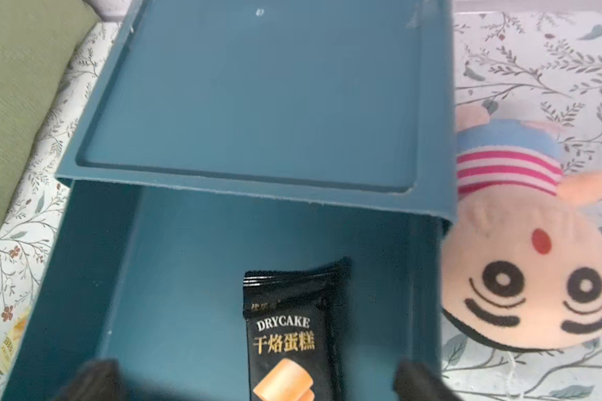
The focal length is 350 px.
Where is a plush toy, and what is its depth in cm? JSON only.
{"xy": [533, 279], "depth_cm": 21.8}
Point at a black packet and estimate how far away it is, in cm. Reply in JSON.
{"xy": [287, 327], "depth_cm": 17.6}
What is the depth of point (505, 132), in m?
0.280
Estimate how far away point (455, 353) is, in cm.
29.1
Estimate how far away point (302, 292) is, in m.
0.184
